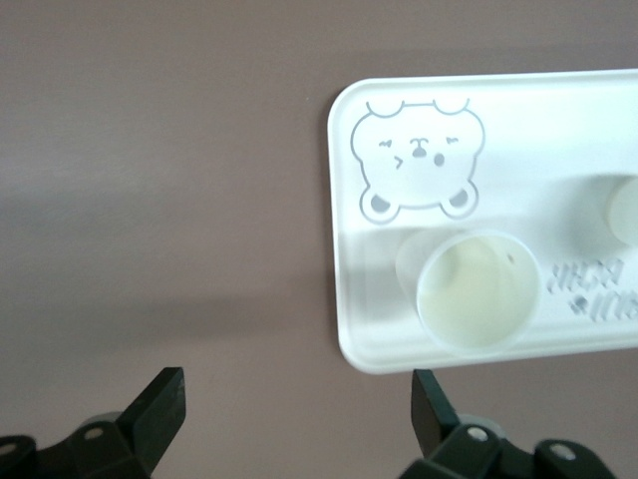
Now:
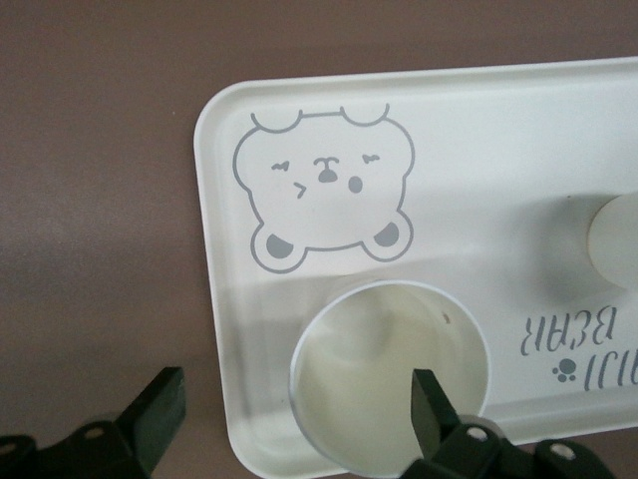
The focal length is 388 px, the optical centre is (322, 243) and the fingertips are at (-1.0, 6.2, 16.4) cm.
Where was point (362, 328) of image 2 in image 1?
[436, 267]
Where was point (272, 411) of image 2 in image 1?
[367, 324]
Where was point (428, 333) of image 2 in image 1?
[488, 272]
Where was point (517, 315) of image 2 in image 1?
[548, 263]
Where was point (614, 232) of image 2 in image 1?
[628, 203]
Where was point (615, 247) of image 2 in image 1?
[627, 215]
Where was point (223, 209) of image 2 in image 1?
[342, 174]
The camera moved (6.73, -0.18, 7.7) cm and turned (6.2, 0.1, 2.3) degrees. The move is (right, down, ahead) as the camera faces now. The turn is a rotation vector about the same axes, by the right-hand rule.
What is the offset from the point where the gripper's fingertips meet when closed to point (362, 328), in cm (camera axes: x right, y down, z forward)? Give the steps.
In image 1: (436, 267)
Lens distortion: small
Without the rotation = (436, 267) rotated by (-6.2, -0.1, -2.3) degrees = (438, 305)
Parallax in x = 438 − 362 = 76 px
Pixels from centre = 438 − 322 = 116 px
Depth = (focal length × move right − pixels from centre × move ahead) / parallax = (388 × 6.73 − 116 × 7.7) / 76 = (2611.24 − 893.2) / 76 = 1718.04 / 76 = 22.6 cm
Right of the camera = (x − centre x) × depth / focal length = (362 − 322) × 22.6 / 388 = 2.3 cm
Down from the camera = (y − centre y) × depth / focal length = (328 − 243) × 22.6 / 388 = 5.0 cm
Offset = (right, down, depth) − fingertips = (2.3, 5.0, 22.6) − (-1.0, 6.2, 16.4) = (3.3, -1.2, 6.2) cm
Would closing now pinch that exact spot? no
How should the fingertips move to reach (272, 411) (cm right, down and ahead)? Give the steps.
In image 1: (367, 324)
Lens distortion: small
Without the rotation = (367, 324) rotated by (-6.2, -0.1, -2.3) degrees = (372, 367)
Parallax in x = 372 − 272 = 100 px
Pixels from centre = 372 − 322 = 50 px
Depth = (focal length × move right − pixels from centre × move ahead) / parallax = (388 × 6.73 − 50 × 7.7) / 100 = (2611.24 − 385) / 100 = 2226.24 / 100 = 22.3 cm
Right of the camera = (x − centre x) × depth / focal length = (272 − 322) × 22.3 / 388 = -2.9 cm
Down from the camera = (y − centre y) × depth / focal length = (411 − 243) × 22.3 / 388 = 9.7 cm
Offset = (right, down, depth) − fingertips = (-2.9, 9.7, 22.3) − (-1.0, 6.2, 16.4) = (-1.9, 3.5, 5.9) cm
Would closing now pinch that exact spot? no
